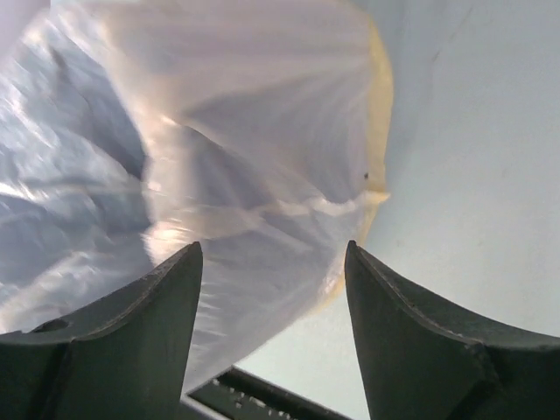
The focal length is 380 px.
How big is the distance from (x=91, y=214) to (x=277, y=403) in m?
0.332

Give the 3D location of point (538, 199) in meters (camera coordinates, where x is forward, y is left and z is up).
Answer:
(0.323, -0.221, 0.009)

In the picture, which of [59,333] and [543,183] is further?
[543,183]

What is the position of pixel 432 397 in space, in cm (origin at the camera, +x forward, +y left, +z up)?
(6.8, -2.8, -3.4)

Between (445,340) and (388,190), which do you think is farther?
(388,190)

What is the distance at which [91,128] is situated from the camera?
1.008 feet

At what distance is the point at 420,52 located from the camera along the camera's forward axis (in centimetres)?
36.8

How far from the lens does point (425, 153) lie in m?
0.370

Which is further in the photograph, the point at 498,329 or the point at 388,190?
the point at 388,190

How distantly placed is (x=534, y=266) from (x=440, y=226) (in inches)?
3.27

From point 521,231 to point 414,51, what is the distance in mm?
196

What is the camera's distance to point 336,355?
43.5cm

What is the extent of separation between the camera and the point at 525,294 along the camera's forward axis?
0.332m

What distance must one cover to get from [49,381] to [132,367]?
0.028 m

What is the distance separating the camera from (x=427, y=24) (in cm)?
36.2

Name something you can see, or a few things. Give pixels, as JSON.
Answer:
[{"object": "bag-covered bin", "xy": [192, 157]}]

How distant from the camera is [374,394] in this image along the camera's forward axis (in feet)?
0.351

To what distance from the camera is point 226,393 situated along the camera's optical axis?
1.735 ft
